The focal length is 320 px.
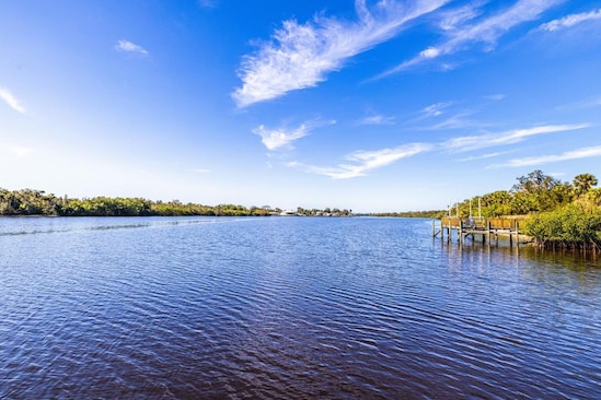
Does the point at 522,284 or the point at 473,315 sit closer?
the point at 473,315

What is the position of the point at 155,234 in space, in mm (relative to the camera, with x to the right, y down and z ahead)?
(-27704, 6656, 60888)

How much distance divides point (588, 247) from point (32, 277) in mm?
56855

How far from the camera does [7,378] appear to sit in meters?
9.04

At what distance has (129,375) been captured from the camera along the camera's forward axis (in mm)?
9292

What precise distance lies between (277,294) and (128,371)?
982cm

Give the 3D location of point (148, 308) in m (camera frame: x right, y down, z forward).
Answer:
(-7.45, 5.34, 15.60)

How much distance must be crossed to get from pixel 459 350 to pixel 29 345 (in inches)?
598

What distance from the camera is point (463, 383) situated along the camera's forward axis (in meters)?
9.21

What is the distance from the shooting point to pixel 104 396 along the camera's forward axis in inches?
325

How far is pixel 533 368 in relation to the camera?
10093 millimetres

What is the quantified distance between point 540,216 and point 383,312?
125 feet

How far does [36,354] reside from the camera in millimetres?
10554

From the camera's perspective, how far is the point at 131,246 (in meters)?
41.0

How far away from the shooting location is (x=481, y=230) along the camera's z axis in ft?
163

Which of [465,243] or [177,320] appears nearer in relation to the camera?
[177,320]

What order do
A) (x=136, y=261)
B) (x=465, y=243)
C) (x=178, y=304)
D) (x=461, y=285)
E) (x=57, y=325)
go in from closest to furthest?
(x=57, y=325), (x=178, y=304), (x=461, y=285), (x=136, y=261), (x=465, y=243)

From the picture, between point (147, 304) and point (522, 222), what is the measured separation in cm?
5167

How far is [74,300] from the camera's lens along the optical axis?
1685cm

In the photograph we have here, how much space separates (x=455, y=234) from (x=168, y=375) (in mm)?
74530

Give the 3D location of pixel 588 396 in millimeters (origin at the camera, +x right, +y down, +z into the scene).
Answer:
(7749, 5295, 8665)

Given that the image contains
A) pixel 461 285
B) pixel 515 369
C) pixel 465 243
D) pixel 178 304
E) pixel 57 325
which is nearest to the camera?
pixel 515 369

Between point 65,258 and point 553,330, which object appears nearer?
point 553,330
